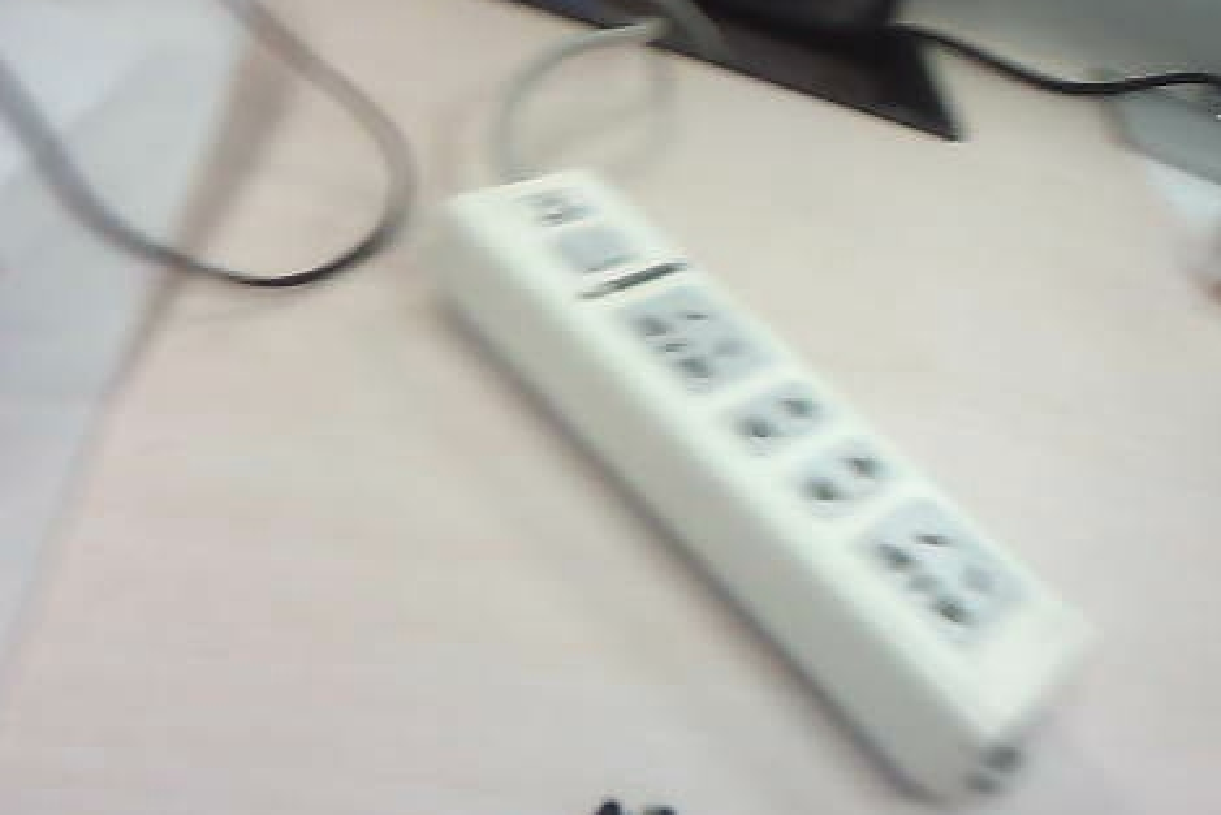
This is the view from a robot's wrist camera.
Q1. Would the left-right distance between the button at [592, 248] and the power strip start shrinking if the button at [592, 248] rolled toward the right of the picture? Return JSON.
A1. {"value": "yes"}

Q2. Which direction word would guide someone correctly about where the power strip is relative to the button at [592, 248], left or right? Return JSON.
A2. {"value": "right"}

Q3. If pixel rows were numbered from the bottom of the photo upward, which of the button at [592, 248] or the power strip would sit on a lower-numbered row? Return JSON.
A3. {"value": "the power strip"}

